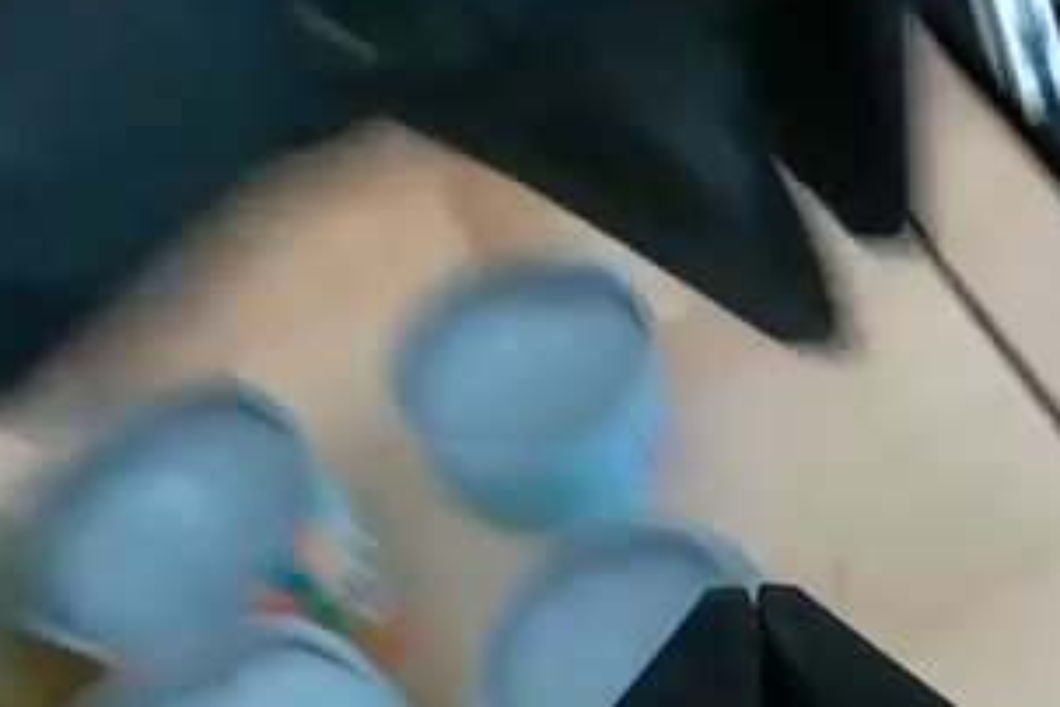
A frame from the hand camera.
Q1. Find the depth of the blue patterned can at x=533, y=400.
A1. Approximately 26.1 cm.

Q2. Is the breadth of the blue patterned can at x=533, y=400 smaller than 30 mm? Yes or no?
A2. No

